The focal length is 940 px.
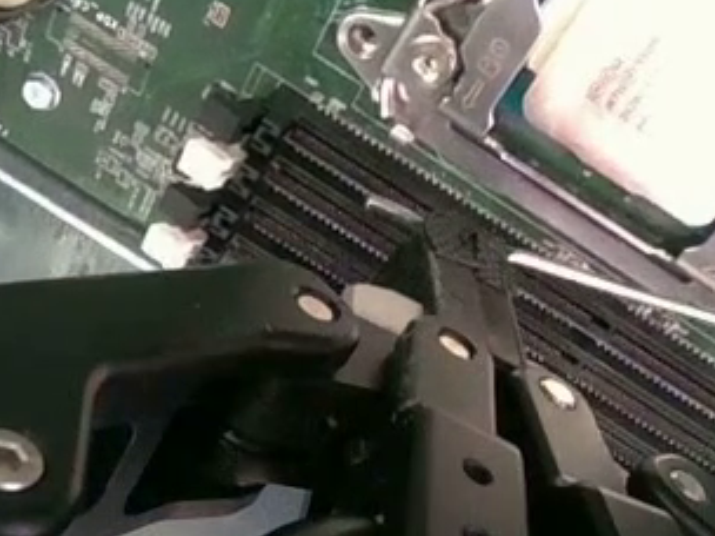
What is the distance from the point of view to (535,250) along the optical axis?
0.176 meters

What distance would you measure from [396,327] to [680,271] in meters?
0.064

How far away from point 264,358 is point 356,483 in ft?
0.055

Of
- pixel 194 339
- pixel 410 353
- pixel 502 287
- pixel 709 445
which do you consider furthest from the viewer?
pixel 709 445

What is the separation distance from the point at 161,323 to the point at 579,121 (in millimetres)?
87

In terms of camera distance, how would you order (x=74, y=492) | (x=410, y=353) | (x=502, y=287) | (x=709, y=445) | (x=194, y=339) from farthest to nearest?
(x=709, y=445)
(x=502, y=287)
(x=410, y=353)
(x=194, y=339)
(x=74, y=492)

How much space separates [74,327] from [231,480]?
29 mm

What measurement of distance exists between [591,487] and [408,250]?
61 millimetres

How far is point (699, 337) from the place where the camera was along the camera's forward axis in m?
0.174

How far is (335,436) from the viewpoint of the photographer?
0.111 meters

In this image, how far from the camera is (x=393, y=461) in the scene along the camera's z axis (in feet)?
0.305

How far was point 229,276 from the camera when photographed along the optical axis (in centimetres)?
10.8

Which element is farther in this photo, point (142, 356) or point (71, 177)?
point (71, 177)

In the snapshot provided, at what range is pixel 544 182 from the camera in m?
0.164

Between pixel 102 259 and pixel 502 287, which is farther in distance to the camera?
pixel 102 259

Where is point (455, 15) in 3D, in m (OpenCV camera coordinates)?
(0.016, -0.041, 0.156)

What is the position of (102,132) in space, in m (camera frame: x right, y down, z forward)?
(-0.052, -0.027, 0.193)

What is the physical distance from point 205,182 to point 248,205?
1.4cm

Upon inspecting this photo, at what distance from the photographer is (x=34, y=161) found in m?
0.202

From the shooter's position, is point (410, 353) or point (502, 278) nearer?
point (410, 353)

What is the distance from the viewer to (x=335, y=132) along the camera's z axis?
0.174m

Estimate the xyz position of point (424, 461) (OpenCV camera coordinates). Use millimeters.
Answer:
(6, 19, 88)

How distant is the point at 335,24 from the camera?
16.7 centimetres
